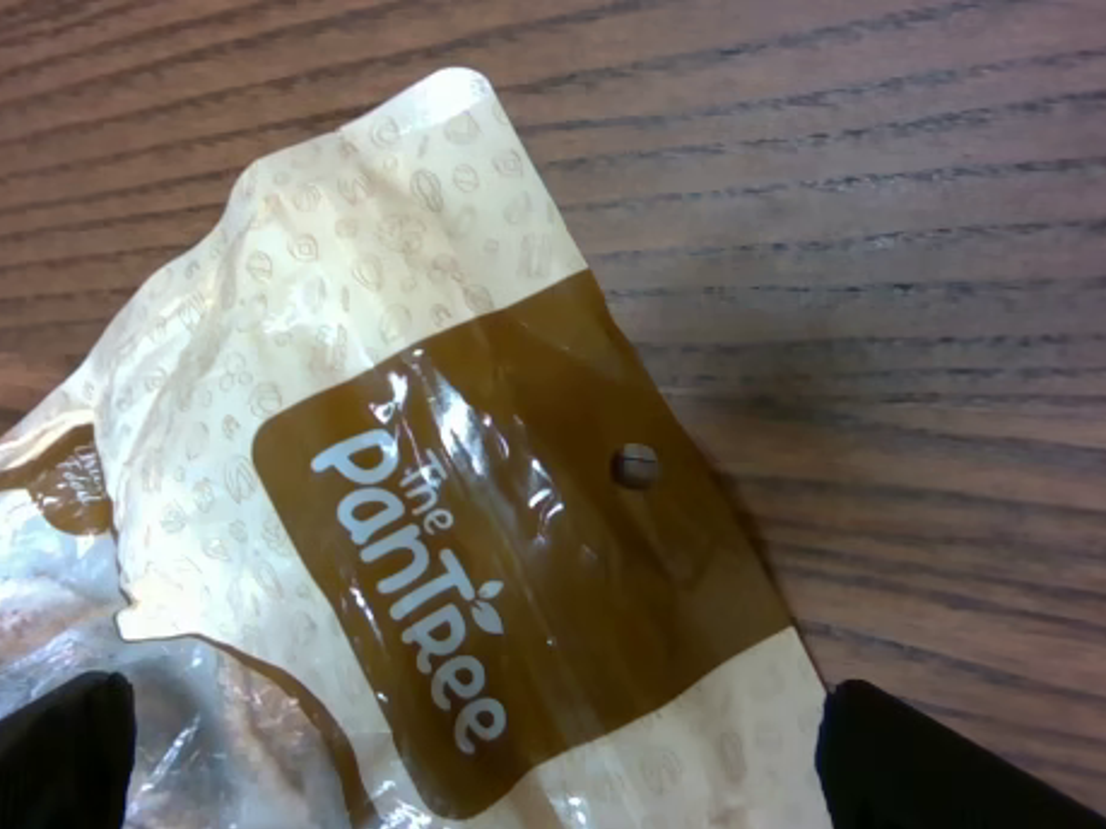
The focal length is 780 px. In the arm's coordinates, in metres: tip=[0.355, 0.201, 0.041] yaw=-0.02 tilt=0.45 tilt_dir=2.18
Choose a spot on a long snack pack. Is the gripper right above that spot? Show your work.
Long snack pack: at (454, 625)
Going straight down, the gripper lands at: (532, 640)
Offset right in the image ≈ -0.012 m
Offset up in the image ≈ 0.003 m
Image right, in the arm's axes = (cos(yaw), sin(yaw)) = (cos(-0.02), sin(-0.02)) = (1.000, -0.020)
Image up, in the arm's axes = (-sin(yaw), cos(yaw)) = (0.020, 1.000)
Move = offset right × image right + offset up × image up = -0.012 × (1.000, -0.020) + 0.003 × (0.020, 1.000) = (-0.012, 0.003) m
New position = tip + move = (0.355, 0.201) + (-0.012, 0.003) = (0.343, 0.204) m
Length of the move = √((-0.012)² + 0.003²) = 0.012 m
Lined up (within 0.02 m)? 0.012 < 0.02, so yes
